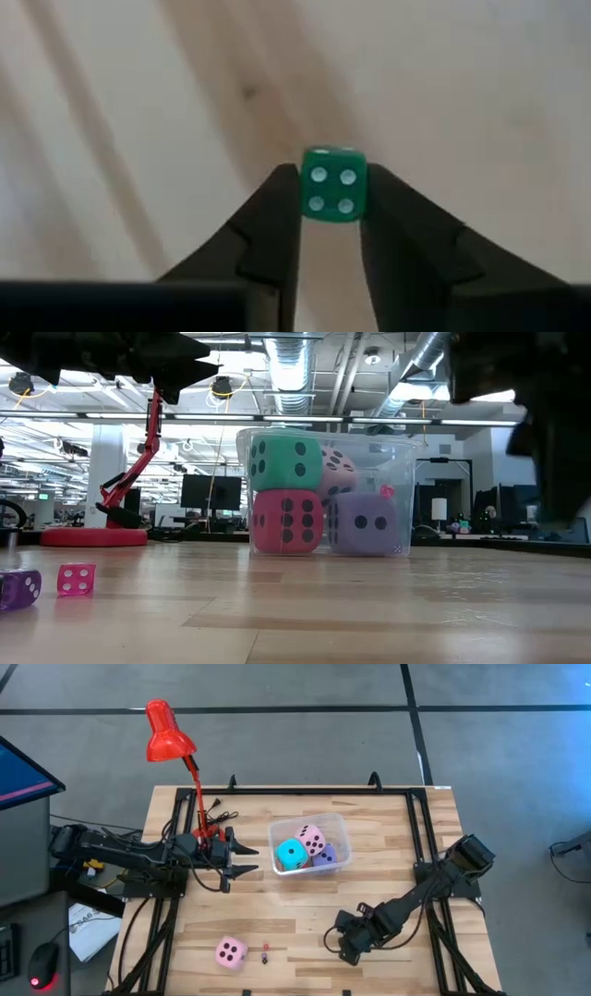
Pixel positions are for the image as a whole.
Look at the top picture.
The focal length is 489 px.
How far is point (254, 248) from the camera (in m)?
0.07
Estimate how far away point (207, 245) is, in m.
0.07
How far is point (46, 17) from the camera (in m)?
0.16
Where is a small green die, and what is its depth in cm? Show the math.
Position in the image: (331, 186)
Edge pixels: (333, 146), (333, 222)
Size in pixels = 222 - 146 = 76 px
True size: about 1.5 cm
Depth = focal length * true size / size in pixels = 489 * 1.5 / 76 = 9.7 cm
